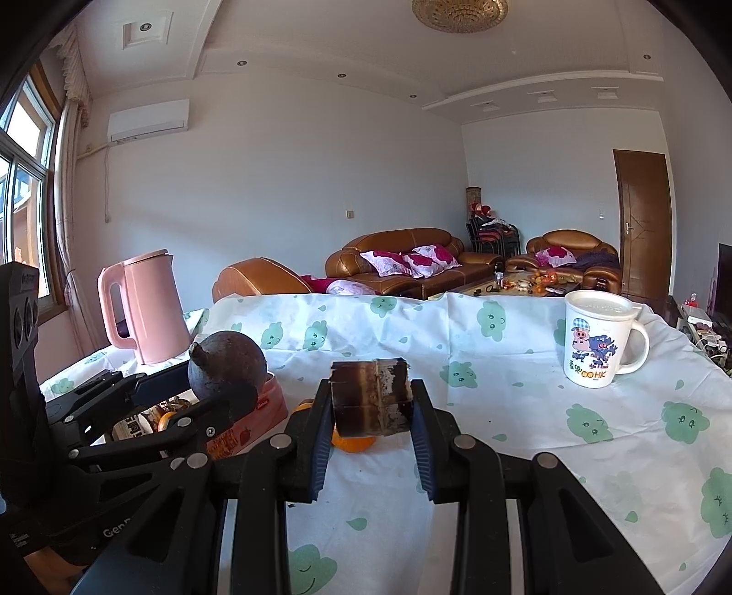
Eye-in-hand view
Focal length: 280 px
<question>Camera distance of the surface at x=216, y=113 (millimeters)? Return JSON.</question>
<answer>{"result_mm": 1885}</answer>
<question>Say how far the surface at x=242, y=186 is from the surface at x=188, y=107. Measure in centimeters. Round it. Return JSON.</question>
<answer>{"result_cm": 101}</answer>
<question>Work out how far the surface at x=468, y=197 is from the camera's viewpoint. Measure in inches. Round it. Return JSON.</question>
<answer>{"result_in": 172}</answer>
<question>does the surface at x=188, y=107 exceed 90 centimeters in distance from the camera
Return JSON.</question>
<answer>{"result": true}</answer>
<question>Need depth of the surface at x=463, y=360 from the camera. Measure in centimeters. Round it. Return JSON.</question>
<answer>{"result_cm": 36}</answer>
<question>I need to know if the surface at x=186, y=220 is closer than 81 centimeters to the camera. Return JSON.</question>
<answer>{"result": false}</answer>
